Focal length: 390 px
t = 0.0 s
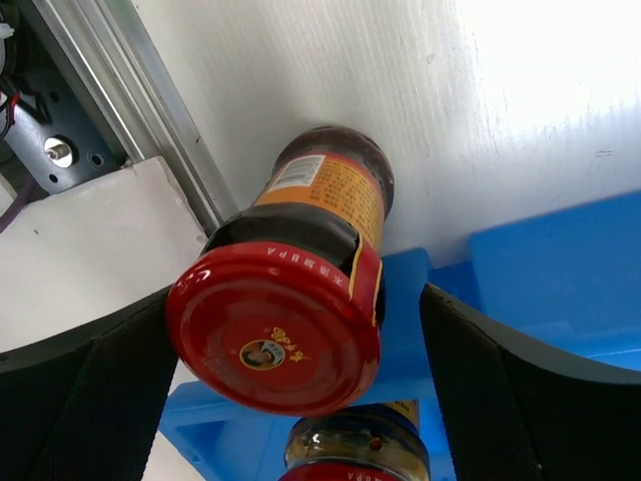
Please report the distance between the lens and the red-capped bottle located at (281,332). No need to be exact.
11 cm
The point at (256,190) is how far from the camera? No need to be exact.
25 cm
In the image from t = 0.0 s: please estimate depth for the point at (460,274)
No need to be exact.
22 cm
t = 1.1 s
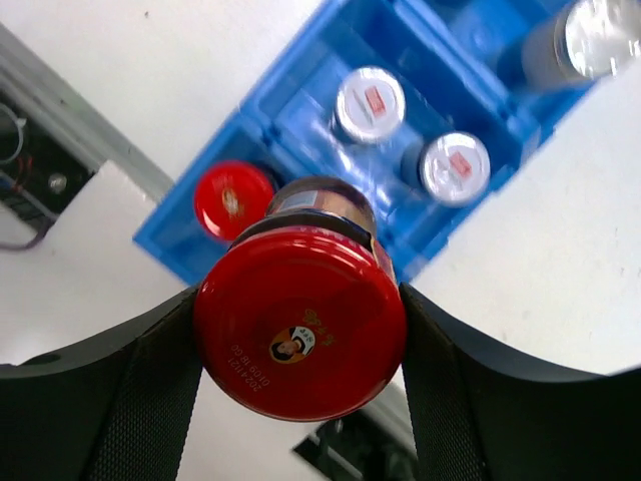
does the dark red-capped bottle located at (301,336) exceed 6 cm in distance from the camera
yes
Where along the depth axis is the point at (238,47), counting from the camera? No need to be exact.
42 cm
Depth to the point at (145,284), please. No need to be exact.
47 cm
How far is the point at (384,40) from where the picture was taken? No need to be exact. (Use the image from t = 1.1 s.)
38 cm
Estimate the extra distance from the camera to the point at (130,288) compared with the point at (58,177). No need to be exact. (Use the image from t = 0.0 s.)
5 cm
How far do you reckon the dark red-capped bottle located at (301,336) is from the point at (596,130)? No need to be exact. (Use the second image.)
48 cm
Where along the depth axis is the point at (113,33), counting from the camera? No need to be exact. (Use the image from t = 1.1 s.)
42 cm
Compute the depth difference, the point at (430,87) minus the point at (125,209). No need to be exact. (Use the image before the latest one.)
-7 cm
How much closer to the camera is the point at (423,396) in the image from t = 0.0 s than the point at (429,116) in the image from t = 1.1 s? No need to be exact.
29 cm
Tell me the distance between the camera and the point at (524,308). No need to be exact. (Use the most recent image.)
49 cm
